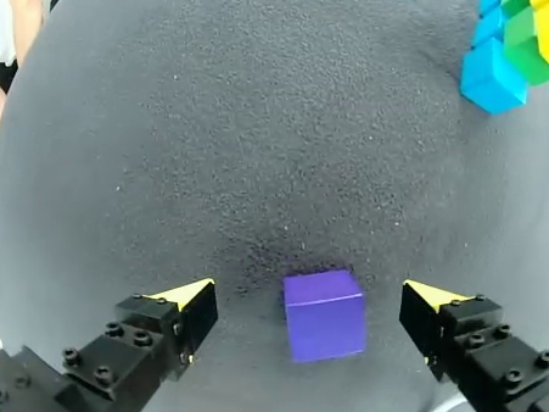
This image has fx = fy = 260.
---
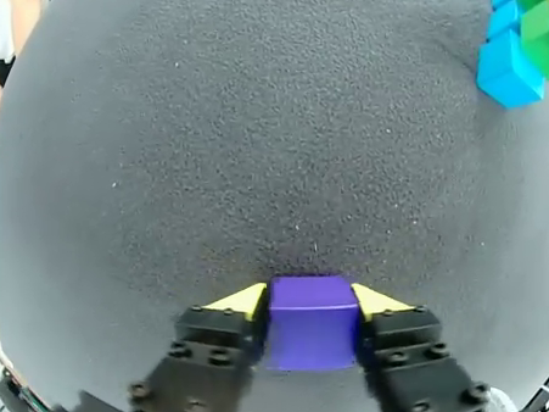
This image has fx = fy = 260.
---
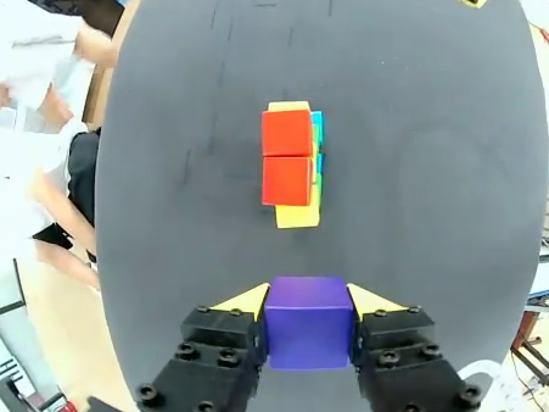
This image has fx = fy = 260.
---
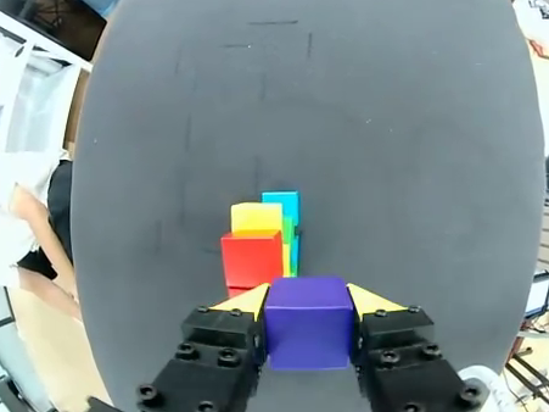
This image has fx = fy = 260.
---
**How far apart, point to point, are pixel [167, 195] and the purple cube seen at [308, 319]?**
9.3 inches.

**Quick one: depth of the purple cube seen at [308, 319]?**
3.5 inches.

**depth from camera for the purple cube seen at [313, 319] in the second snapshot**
3.4 inches.

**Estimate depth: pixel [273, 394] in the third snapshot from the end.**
4.7 inches.

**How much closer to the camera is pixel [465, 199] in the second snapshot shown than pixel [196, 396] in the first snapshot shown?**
1.0 inches.

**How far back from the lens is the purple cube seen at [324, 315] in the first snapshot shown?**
3.6 inches.

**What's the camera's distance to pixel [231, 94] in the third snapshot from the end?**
4.0 inches.

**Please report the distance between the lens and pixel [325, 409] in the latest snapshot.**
10.2 inches.

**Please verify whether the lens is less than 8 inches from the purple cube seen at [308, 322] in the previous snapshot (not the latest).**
Yes.

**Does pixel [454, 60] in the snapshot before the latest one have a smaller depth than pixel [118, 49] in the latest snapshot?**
Yes.

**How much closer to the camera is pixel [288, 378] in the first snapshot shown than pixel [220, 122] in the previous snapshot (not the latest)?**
6.4 inches.

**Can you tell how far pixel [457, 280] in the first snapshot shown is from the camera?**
4.7 inches.

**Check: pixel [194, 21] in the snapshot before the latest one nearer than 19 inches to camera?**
Yes.

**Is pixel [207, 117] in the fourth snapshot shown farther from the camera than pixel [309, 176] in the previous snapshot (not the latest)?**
Yes.

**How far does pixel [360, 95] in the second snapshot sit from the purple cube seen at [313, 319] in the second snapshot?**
3.7 inches.

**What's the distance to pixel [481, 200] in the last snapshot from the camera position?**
8.6 inches.

